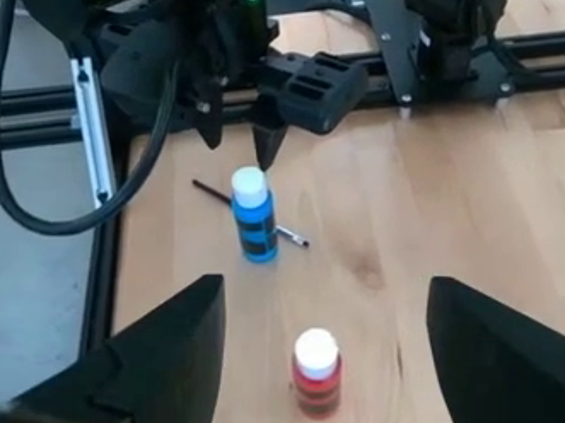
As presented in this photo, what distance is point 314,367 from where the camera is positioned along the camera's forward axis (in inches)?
13.60

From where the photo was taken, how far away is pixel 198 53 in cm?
29.9

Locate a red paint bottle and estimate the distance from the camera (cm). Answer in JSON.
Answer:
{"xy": [318, 370], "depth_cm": 34.7}

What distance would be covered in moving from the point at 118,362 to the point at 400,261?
445 mm

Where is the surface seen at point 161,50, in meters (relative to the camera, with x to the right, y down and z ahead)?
(-0.066, -0.087, 0.298)

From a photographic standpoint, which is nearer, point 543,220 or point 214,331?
point 214,331

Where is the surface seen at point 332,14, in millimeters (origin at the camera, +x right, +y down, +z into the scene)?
(64, -256, 716)

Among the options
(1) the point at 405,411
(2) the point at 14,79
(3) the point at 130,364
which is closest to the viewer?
(3) the point at 130,364

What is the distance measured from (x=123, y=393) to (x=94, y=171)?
50.7 centimetres

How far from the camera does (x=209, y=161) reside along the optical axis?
58.2cm

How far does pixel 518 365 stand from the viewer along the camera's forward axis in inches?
2.88

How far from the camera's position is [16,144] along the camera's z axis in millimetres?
605

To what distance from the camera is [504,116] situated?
1.944ft

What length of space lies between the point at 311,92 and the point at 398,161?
27.4 cm

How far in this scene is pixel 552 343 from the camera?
0.248ft

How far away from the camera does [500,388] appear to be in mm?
78

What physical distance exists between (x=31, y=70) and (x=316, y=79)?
6.537ft

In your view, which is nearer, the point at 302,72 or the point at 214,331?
the point at 214,331
